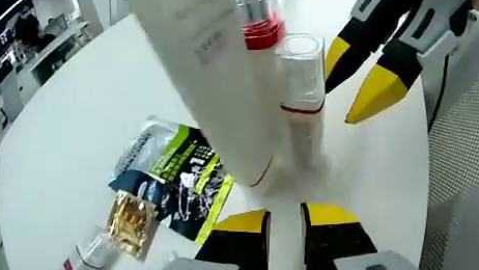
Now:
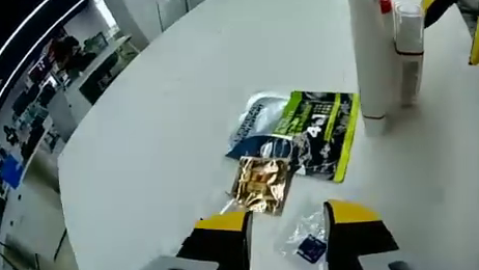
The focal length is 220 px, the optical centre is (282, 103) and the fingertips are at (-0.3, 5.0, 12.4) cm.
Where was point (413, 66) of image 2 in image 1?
[304, 127]
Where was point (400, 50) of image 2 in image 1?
[283, 103]
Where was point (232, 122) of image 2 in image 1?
[124, 146]
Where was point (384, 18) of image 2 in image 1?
[252, 56]
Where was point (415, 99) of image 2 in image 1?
[312, 162]
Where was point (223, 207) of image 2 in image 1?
[93, 241]
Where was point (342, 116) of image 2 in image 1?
[221, 167]
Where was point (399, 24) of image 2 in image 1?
[279, 68]
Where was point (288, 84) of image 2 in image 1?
[182, 114]
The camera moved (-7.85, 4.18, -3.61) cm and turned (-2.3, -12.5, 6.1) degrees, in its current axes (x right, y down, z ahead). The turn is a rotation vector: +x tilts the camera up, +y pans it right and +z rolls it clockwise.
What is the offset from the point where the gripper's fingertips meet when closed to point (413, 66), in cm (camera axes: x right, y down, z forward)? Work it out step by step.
Match in image 1: (304, 127)
Lens distortion: too large to triangulate
Estimated depth ≈ 18.3 cm
Right of the camera ≈ 12.6 cm
Down from the camera ≈ -3.5 cm
From the fingertips = (right, down, depth) − fingertips = (12.6, -3.5, 18.3) − (-0.3, 5.0, 12.4) = (12.9, -8.5, 5.9) cm
Between the fingers? no
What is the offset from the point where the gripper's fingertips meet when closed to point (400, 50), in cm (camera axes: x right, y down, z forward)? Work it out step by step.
Match in image 1: (283, 103)
Lens distortion: too large to triangulate
Estimated depth ≈ 17.7 cm
Right of the camera ≈ 10.8 cm
Down from the camera ≈ -4.8 cm
From the fingertips = (right, down, depth) − fingertips = (10.8, -4.8, 17.7) − (-0.3, 5.0, 12.4) = (11.1, -9.8, 5.3) cm
Between the fingers? no
